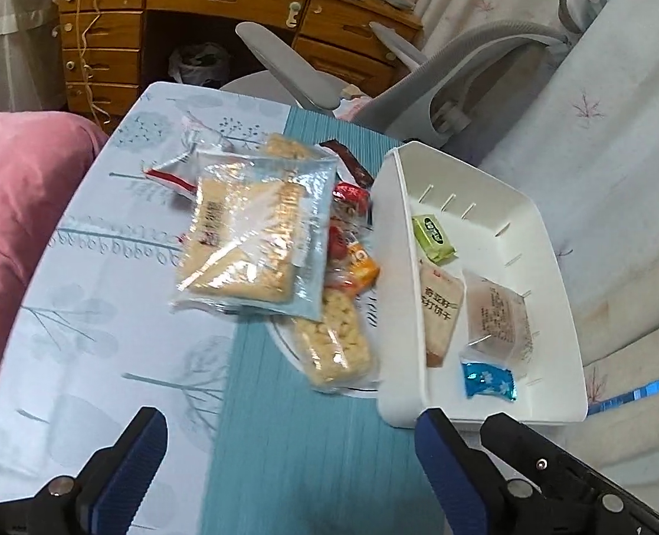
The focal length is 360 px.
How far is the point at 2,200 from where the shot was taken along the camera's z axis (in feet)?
1.30

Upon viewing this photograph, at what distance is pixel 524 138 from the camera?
21.72 inches

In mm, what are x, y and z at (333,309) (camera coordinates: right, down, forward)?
(4, 37, 323)

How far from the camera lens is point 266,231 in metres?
0.30

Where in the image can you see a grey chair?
[466, 71]

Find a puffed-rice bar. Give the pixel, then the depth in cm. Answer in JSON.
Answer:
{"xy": [337, 342], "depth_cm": 30.4}

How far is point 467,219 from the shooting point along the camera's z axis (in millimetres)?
511

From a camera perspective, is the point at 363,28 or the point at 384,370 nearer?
the point at 384,370

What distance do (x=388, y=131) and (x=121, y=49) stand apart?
98.3cm

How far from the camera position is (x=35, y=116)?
496 mm

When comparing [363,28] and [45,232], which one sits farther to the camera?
[363,28]

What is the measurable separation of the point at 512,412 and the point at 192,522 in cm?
36.4

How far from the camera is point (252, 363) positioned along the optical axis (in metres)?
0.30

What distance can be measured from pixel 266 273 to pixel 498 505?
25.1 centimetres

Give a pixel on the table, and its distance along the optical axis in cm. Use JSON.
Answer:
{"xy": [101, 342], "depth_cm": 25.7}

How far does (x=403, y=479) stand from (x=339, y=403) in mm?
97

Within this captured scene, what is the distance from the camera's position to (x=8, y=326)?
0.38 metres

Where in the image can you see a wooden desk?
(230, 6)

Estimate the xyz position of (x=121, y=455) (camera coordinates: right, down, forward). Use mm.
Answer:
(-53, 48, 73)

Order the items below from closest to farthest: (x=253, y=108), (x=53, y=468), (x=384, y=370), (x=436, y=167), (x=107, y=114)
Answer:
(x=53, y=468)
(x=384, y=370)
(x=436, y=167)
(x=253, y=108)
(x=107, y=114)

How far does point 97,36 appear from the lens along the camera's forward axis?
0.86m
